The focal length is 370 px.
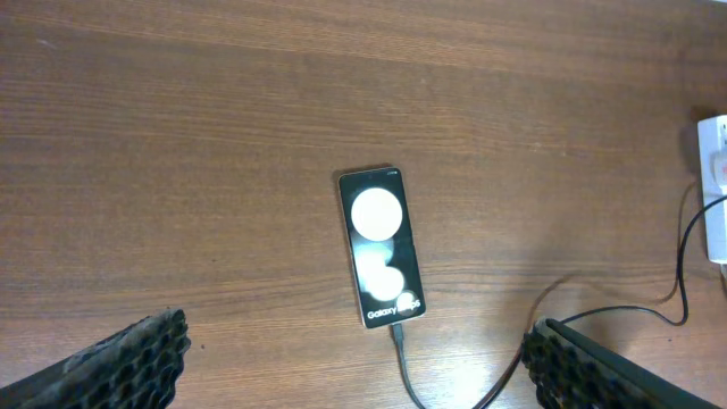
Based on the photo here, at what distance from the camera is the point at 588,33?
0.500 meters

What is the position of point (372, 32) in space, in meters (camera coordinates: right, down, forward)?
(0.009, -0.198, 0.422)

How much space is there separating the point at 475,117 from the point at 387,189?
0.146 metres

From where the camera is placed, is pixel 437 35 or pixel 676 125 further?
pixel 676 125

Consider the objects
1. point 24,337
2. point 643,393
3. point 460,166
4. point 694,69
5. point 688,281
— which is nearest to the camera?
point 643,393

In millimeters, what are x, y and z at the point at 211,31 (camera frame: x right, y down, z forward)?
(-157, -180, 379)

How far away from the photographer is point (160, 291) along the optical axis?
347 millimetres

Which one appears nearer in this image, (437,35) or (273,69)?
(273,69)

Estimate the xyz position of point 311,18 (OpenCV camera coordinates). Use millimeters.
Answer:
(-58, -206, 406)

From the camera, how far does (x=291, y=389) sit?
36.9 centimetres

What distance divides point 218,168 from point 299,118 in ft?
0.321

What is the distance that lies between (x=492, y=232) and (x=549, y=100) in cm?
19.2

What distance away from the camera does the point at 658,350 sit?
48.4 cm

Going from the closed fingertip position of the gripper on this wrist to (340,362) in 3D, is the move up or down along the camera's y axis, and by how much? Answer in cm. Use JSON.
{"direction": "down", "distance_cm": 13.0}

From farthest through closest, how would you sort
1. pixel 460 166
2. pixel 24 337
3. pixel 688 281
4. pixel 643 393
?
pixel 688 281, pixel 460 166, pixel 24 337, pixel 643 393

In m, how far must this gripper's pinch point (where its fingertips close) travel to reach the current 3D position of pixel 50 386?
0.062

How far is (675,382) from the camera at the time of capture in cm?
48.7

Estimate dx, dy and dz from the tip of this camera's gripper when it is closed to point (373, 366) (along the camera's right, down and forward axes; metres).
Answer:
(0.011, 0.137, 0.295)

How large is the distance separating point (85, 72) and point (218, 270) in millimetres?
227

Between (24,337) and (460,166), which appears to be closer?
(24,337)

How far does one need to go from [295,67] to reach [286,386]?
33.2 centimetres

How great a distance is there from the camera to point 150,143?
35.6 centimetres

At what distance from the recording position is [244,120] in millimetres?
379

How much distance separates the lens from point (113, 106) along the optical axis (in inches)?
13.80

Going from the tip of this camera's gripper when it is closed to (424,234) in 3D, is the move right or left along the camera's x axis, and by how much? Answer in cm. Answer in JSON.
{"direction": "right", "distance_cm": 6.9}

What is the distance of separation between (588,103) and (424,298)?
0.345 metres

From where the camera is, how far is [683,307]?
1.641ft
